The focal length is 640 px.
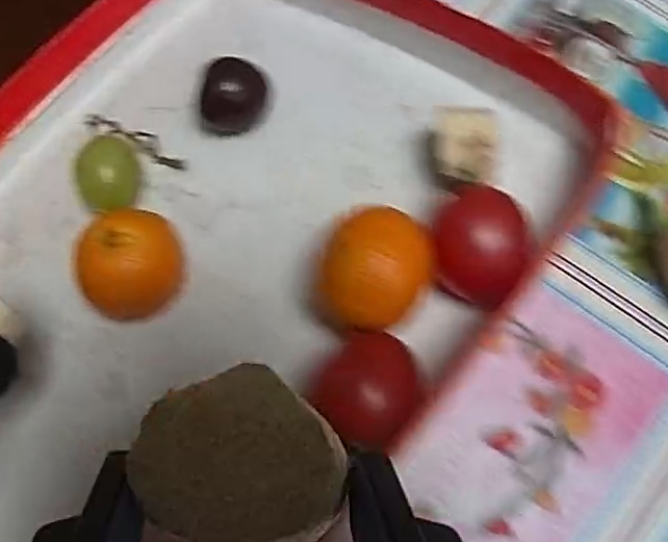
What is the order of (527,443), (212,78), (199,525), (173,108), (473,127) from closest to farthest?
(199,525) → (527,443) → (473,127) → (212,78) → (173,108)

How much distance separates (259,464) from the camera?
0.100m

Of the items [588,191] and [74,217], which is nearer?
[588,191]

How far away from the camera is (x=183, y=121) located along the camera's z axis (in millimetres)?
236

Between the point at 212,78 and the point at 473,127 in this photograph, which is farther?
the point at 212,78

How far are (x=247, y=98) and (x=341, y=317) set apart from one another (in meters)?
0.089

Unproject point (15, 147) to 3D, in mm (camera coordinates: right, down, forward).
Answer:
(-129, -53, 236)

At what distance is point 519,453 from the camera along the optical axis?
0.169m

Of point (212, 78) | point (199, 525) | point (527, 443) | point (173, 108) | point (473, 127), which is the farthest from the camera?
point (173, 108)

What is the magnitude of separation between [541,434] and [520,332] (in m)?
0.032

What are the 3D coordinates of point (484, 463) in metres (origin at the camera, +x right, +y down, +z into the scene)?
(0.043, 0.052, 0.169)

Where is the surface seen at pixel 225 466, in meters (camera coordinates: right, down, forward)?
(-0.017, 0.032, 0.100)

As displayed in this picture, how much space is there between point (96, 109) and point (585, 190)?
0.626 ft

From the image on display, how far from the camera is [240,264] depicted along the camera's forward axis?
20.3 cm

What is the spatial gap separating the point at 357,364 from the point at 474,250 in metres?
0.046

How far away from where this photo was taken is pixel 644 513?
0.504ft

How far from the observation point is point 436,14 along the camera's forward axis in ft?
0.704

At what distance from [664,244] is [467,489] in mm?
94

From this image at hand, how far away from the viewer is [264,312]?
0.194 m

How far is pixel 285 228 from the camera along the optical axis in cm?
20.8

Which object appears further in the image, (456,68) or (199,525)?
(456,68)

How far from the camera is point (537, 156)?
8.31 inches

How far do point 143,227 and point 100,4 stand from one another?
0.119 metres
